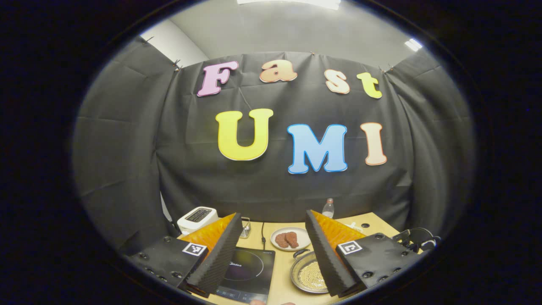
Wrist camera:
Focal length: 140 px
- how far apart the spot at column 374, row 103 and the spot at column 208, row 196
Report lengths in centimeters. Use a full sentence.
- As the crow flies, the spot at column 374, row 103 to the spot at column 208, row 196 is 136.9 centimeters.
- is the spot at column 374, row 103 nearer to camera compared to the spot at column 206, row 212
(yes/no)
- no
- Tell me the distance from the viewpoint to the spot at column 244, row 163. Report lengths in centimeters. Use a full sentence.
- From the lens, the spot at column 244, row 163 is about 75.5 centimeters away.
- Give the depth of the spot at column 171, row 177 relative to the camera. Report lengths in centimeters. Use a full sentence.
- Seen from the camera, the spot at column 171, row 177 lies at a depth of 78.5 centimeters.
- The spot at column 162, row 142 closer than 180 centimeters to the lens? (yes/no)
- yes
